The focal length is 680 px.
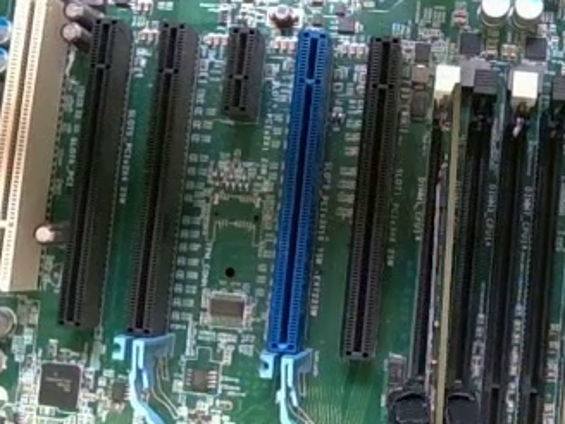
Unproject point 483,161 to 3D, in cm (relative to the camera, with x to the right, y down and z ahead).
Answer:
(5.7, -1.4, 18.6)

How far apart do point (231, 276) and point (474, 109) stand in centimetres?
8.4

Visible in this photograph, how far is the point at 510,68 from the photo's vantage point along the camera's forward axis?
0.623ft

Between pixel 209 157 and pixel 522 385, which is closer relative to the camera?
pixel 522 385

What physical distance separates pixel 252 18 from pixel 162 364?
10.6 cm

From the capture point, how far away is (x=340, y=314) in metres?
0.19

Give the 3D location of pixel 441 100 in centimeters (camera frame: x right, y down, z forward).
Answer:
(4.3, -3.0, 17.9)

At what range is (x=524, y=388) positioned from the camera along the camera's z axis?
7.02 inches

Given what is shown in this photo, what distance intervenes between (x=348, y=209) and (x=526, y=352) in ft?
0.21

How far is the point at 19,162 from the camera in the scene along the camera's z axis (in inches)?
7.98

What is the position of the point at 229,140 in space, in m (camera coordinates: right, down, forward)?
(-0.015, -0.021, 0.206)

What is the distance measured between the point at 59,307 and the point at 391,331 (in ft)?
0.31

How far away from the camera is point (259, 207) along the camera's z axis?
0.20m

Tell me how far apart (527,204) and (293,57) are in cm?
8.1

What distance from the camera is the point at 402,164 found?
19.4cm

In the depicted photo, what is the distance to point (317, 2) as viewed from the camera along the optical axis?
204 mm

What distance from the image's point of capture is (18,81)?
204mm

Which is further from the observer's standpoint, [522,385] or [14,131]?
[14,131]

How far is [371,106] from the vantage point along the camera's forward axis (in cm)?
19.0

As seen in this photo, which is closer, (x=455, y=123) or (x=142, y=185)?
(x=455, y=123)

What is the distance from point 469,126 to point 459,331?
0.06 meters
